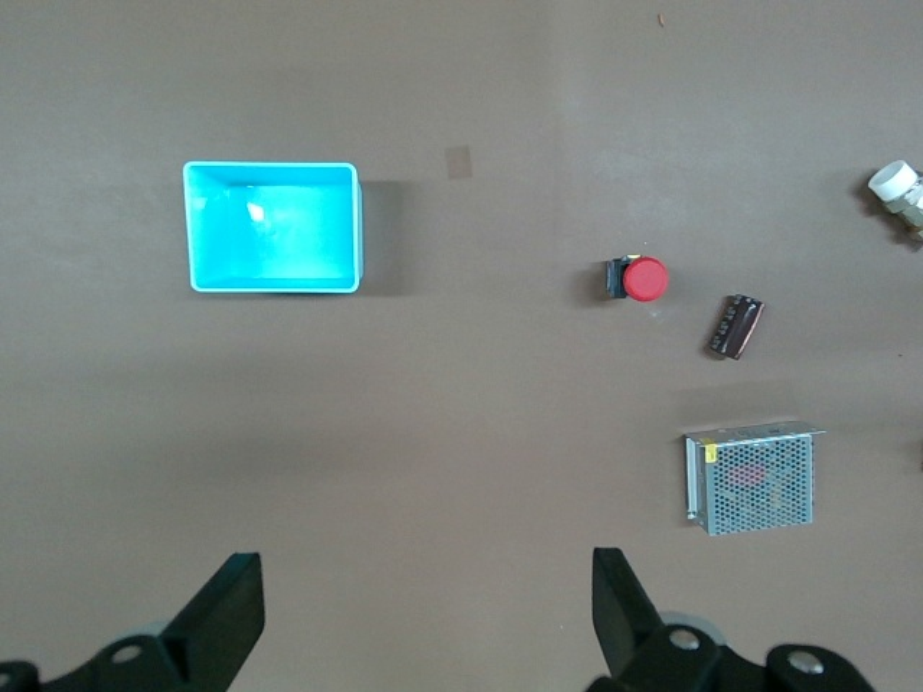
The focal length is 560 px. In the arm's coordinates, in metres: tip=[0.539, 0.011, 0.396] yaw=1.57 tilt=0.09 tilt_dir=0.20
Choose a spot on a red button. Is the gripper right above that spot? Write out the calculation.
Red button: at (645, 280)
Where the gripper would land: (448, 344)
Offset right in the picture ≈ 0.173 m
Offset up in the picture ≈ 0.064 m
Picture right, in the arm's axes = (cos(yaw), sin(yaw)) = (cos(1.57), sin(1.57)) = (0.001, 1.000)
Picture up, in the arm's axes = (-sin(yaw), cos(yaw)) = (-1.000, 0.001)
Move = offset right * picture right + offset up * picture up = 0.173 * (0.001, 1.000) + 0.064 * (-1.000, 0.001) = (-0.064, 0.173) m
Goal = tip + move = (0.539, 0.011) + (-0.064, 0.173) = (0.475, 0.184) m
Length of the move = sqrt((-0.064)^2 + 0.173^2) = 0.184 m
Lined up (within 0.02 m)? 0.184 >= 0.02, so no
